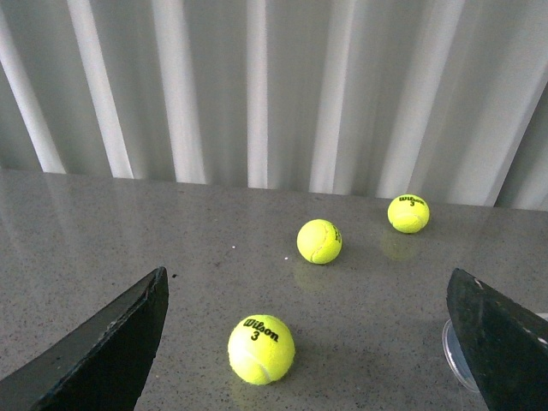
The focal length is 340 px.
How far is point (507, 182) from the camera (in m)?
0.689
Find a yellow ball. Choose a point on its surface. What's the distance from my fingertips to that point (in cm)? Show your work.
Where the fingertips would meet: pixel (303, 282), depth: about 10.2 cm
Yellow ball: pixel (261, 347), depth: about 32.3 cm
Ahead = object depth - fingertip depth = 32.3 - 10.2 = 22.1 cm
Right of the fingertips: about -2.0 cm
Down from the fingertips: about 10.8 cm
Total distance = sqrt(ahead^2 + right^2 + down^2) = sqrt(22.1^2 + (-2.0)^2 + 10.8^2) = 24.7 cm
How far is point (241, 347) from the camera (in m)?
0.327
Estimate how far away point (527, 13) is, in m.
0.526
